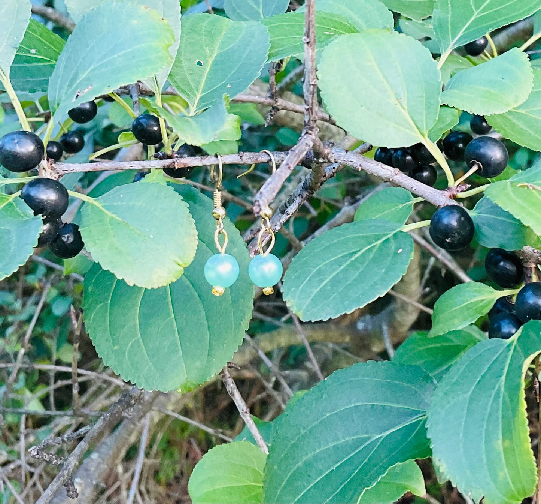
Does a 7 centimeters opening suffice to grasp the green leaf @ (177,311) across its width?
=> yes
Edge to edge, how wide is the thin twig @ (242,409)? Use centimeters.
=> 0.3
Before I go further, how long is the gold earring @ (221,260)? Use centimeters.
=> 3.1
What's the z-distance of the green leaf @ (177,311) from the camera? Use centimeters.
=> 18.1
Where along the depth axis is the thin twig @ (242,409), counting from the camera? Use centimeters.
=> 21.4
